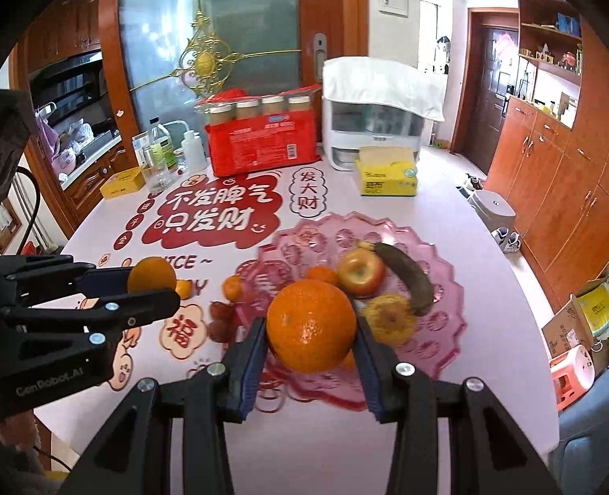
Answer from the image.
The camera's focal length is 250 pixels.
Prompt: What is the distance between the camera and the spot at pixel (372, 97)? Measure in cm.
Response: About 43.5cm.

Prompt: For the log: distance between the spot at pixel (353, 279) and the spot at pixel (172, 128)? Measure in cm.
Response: About 71.2cm.

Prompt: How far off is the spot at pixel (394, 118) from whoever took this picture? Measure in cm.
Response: About 49.7cm.

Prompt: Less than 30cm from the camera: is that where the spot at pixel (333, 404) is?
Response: Yes.

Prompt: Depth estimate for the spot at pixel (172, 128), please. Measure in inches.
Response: About 24.4in.

